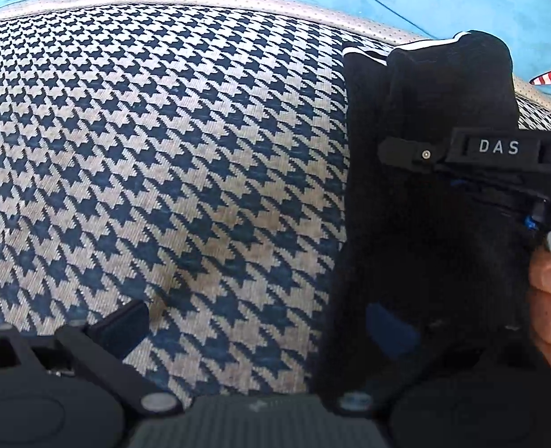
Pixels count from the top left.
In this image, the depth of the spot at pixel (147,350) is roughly 14 cm.
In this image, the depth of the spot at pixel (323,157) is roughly 22 cm.
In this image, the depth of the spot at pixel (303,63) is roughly 28 cm.
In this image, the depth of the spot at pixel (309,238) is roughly 19 cm.
